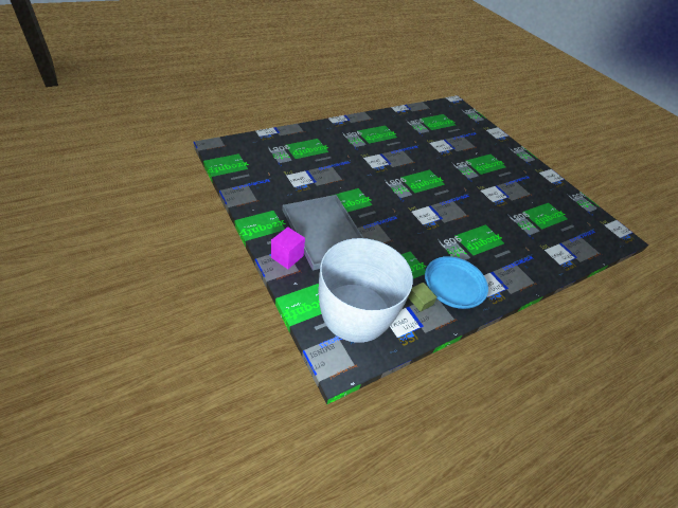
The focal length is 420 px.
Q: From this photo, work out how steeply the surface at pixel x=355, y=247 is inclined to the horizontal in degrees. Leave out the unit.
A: 89
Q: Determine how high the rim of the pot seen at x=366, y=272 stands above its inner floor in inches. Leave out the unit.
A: 5.7
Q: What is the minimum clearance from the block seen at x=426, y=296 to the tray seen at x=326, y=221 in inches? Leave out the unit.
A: 6.0
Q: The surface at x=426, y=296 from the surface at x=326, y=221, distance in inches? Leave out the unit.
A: 13.8
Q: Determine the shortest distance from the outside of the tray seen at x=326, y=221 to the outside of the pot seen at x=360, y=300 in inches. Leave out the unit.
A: 2.5
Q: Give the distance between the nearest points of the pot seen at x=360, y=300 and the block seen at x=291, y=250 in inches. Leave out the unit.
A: 4.2
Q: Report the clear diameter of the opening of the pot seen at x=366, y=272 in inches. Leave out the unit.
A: 7.4
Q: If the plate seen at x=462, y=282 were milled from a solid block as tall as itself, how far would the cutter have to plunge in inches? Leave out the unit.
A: 0.7
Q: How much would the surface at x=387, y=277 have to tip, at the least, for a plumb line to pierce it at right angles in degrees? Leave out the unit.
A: 83
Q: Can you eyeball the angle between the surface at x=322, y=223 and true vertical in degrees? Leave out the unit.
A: 90
